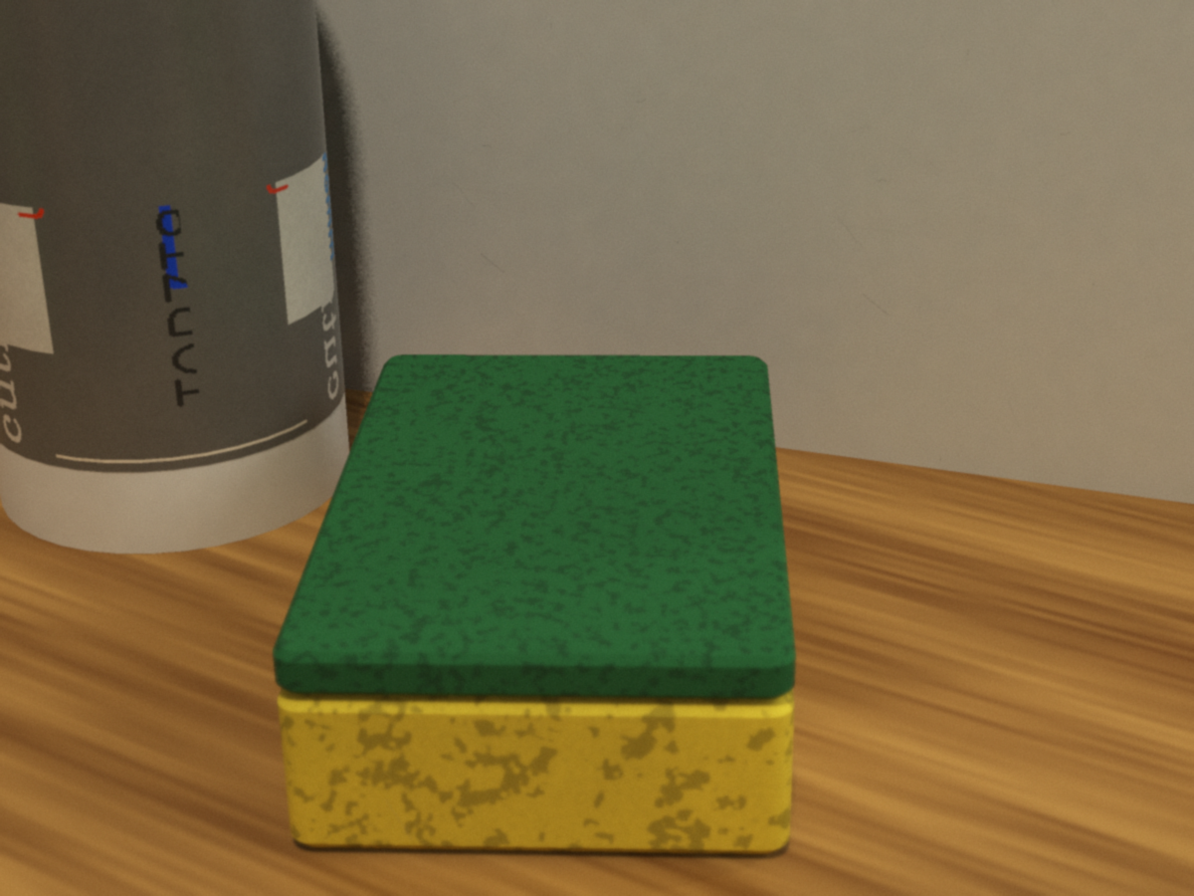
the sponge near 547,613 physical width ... 6 centimeters
